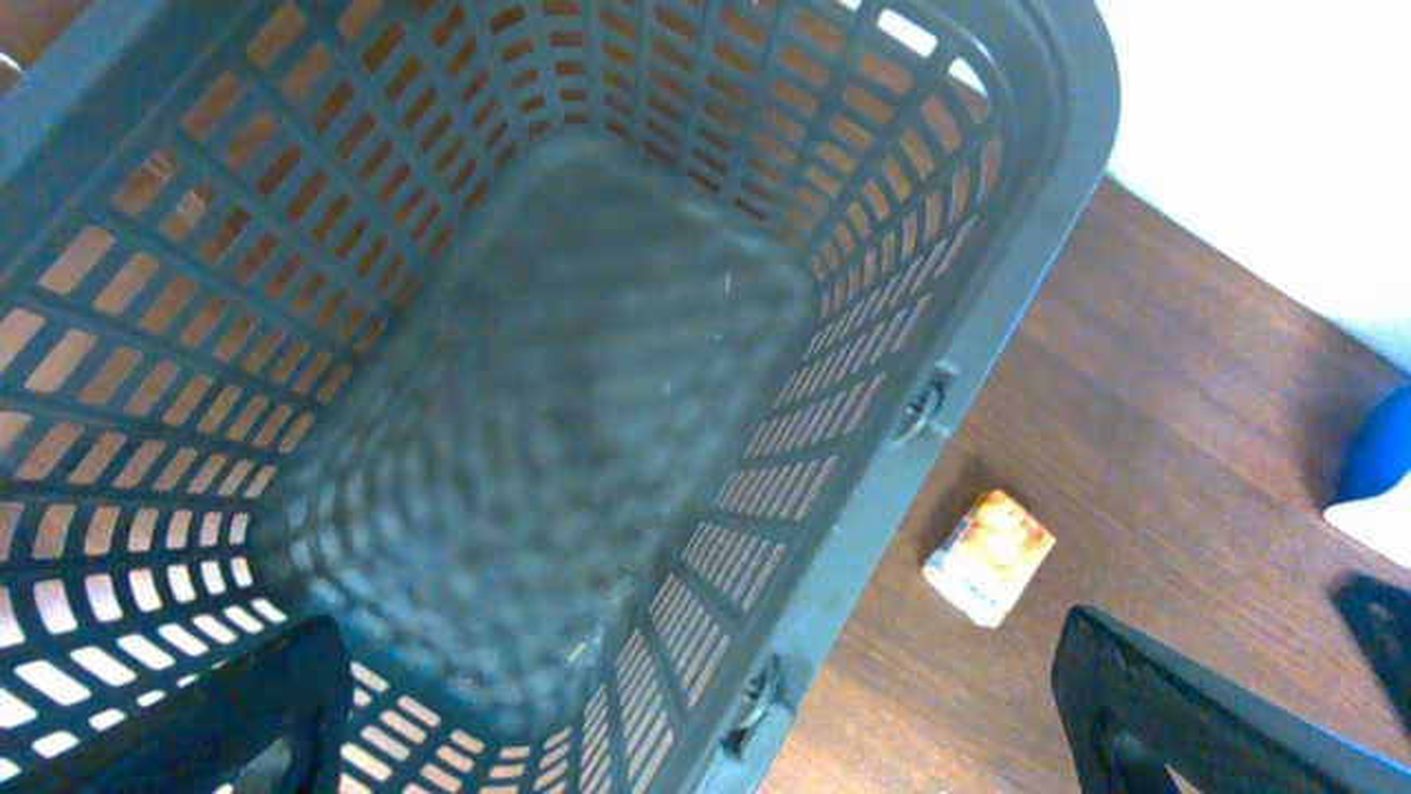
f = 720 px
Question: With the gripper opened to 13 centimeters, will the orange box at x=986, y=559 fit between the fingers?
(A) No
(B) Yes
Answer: B

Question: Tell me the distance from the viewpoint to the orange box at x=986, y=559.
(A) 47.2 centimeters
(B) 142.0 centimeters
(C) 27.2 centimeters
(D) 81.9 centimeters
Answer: A

